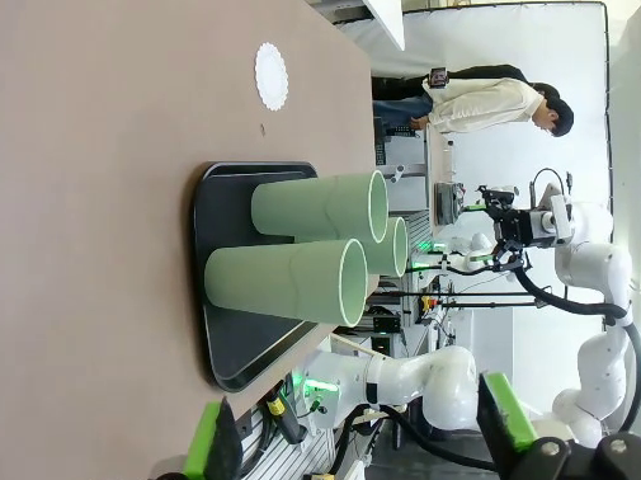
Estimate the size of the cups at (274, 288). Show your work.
Real span ≈ 17.1 cm
Opposite edges: (206, 294), (368, 281)
Apparent span = √((368 - 206)² + (294 - 281)²) = 163 px
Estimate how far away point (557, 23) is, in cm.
309.1
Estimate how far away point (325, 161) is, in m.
0.883
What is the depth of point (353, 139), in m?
1.075
